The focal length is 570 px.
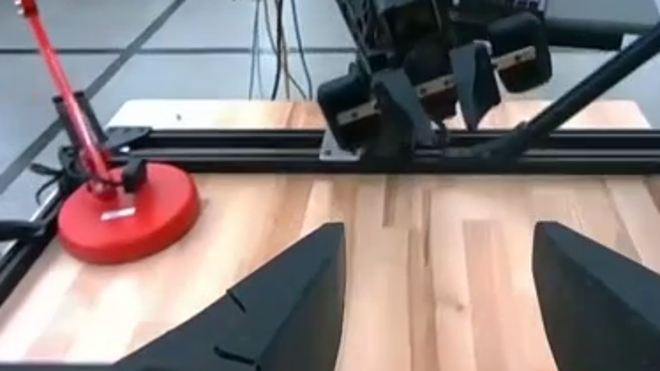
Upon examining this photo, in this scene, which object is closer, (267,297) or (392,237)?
(267,297)

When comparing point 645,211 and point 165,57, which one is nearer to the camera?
point 645,211

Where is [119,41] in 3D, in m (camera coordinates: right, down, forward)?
(-1.181, -0.817, 3.315)

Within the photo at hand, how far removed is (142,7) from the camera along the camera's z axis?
3740 mm

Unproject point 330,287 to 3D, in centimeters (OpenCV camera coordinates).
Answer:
(0.0, 1.5, 8.9)

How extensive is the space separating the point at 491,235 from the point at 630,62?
24.0 centimetres

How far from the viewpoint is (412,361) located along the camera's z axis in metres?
0.490

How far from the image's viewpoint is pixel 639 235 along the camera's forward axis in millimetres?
577

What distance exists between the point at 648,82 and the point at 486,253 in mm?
2277

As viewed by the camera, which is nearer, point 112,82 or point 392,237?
point 392,237

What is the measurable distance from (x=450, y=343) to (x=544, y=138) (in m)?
0.285

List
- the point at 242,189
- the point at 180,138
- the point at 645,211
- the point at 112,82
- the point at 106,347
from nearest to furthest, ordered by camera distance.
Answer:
the point at 106,347
the point at 645,211
the point at 242,189
the point at 180,138
the point at 112,82

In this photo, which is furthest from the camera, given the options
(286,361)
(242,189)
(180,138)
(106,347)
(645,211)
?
(180,138)

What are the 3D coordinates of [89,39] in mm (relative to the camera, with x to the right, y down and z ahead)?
(-1365, -837, 3368)

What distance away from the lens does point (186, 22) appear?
3.495 meters

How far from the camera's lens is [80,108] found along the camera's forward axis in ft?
2.042

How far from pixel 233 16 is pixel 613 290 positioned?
11.909ft

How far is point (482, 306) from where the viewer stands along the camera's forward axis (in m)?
0.528

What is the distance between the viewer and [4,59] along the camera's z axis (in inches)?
127.40

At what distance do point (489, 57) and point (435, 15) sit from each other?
5.5 centimetres

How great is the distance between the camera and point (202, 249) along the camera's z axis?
62.5 cm

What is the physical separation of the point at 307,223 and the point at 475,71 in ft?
0.952

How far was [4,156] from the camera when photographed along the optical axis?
245.2 cm
